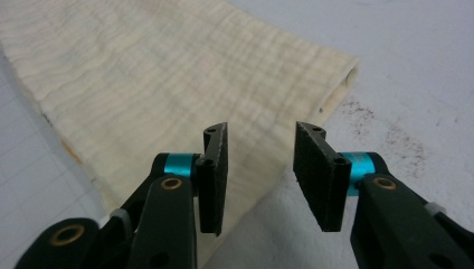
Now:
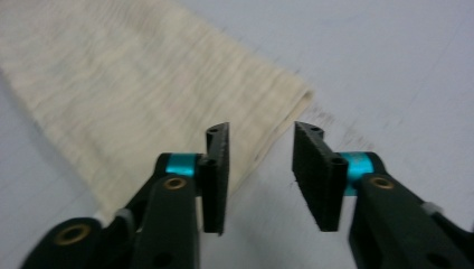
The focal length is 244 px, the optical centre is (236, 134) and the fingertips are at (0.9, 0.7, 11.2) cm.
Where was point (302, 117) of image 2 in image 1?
[338, 110]
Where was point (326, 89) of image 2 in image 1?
[365, 79]
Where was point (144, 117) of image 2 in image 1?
[167, 103]
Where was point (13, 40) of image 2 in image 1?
[21, 26]
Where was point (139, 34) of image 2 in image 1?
[154, 16]
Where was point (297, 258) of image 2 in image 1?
out of view
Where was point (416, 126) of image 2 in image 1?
out of view
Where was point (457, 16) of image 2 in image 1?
out of view
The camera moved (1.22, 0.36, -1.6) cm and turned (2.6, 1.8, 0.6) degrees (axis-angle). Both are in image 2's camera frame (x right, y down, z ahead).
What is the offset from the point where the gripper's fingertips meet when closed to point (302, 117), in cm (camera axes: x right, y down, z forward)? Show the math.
Match in image 1: (338, 110)
Lens distortion: small
Without the rotation = (338, 110) rotated by (-2.6, -1.8, -0.6) degrees = (329, 120)
Parallax in x = 329 - 302 = 27 px
Pixels from centre = 329 - 236 = 93 px
Depth = (focal length * move right - pixels from centre * move ahead) / parallax = (244 * 1.22 - 93 * (-1.6)) / 27 = (297.68 - (-148.8)) / 27 = 446.48 / 27 = 16.5 cm
Right of the camera = (x - centre x) * depth / focal length = (302 - 236) * 16.5 / 244 = 4.5 cm
Down from the camera = (y - centre y) * depth / focal length = (117 - 134) * 16.5 / 244 = -1.1 cm
From the fingertips = (right, down, depth) - fingertips = (4.5, -1.1, 16.5) - (0.9, 0.7, 11.2) = (3.6, -1.8, 5.3) cm
Is that point where the fingertips would close? no
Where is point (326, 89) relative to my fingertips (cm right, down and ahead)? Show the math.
Match in image 1: (365, 79)
Lens distortion: small
Without the rotation = (365, 79) rotated by (-2.6, -1.8, -0.6) degrees = (354, 90)
Parallax in x = 354 - 326 = 28 px
Pixels from centre = 354 - 236 = 118 px
Depth = (focal length * move right - pixels from centre * move ahead) / parallax = (244 * 1.22 - 118 * (-1.6)) / 28 = (297.68 - (-188.8)) / 28 = 486.48 / 28 = 17.4 cm
Right of the camera = (x - centre x) * depth / focal length = (326 - 236) * 17.4 / 244 = 6.4 cm
Down from the camera = (y - centre y) * depth / focal length = (89 - 134) * 17.4 / 244 = -3.2 cm
From the fingertips = (right, down, depth) - fingertips = (6.4, -3.2, 17.4) - (0.9, 0.7, 11.2) = (5.5, -3.9, 6.2) cm
Is that point where the fingertips would close? no
